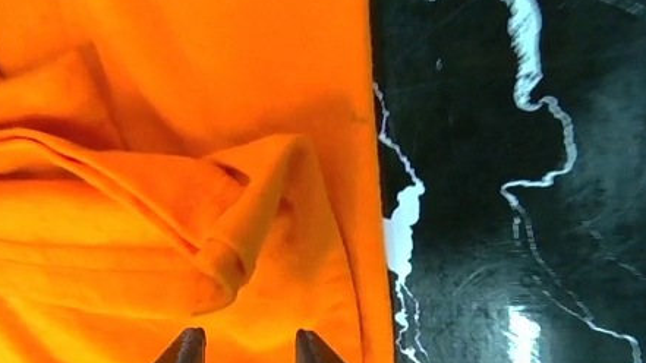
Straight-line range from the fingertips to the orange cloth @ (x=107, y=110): 8 cm.
